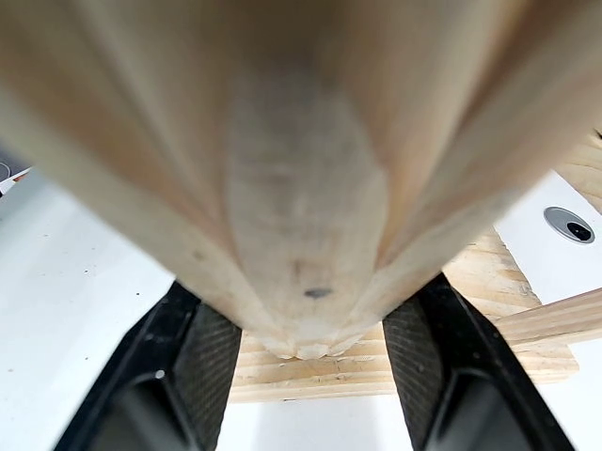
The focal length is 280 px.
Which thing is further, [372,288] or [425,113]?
[372,288]

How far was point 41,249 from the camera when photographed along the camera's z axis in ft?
0.715

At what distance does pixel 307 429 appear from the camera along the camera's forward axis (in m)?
0.160

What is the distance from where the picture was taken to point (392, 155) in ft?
0.147

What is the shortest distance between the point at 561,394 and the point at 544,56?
0.793 ft

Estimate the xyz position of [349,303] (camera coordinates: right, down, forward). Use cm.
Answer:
(1.0, 1.5, 6.4)

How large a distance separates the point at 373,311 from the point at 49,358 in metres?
0.209

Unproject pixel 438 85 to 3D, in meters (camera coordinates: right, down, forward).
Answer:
(0.018, -0.021, 0.039)

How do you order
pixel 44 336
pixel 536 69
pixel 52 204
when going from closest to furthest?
pixel 536 69, pixel 44 336, pixel 52 204

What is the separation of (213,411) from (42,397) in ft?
0.546

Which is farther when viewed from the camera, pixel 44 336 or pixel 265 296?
pixel 44 336

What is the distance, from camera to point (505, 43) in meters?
0.037

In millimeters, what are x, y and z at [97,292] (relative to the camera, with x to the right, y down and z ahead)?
(-148, 41, 202)

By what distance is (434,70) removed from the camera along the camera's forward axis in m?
0.038

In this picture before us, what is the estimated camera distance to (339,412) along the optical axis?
164 millimetres

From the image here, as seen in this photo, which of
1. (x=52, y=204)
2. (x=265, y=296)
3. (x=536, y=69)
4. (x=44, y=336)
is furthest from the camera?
(x=52, y=204)

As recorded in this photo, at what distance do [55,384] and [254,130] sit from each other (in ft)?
0.693

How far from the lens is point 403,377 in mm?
70

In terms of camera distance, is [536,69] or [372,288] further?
[372,288]

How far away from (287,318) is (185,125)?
4.7 cm

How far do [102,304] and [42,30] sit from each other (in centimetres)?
20.5

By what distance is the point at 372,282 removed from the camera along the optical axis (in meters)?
0.061

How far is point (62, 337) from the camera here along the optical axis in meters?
0.181
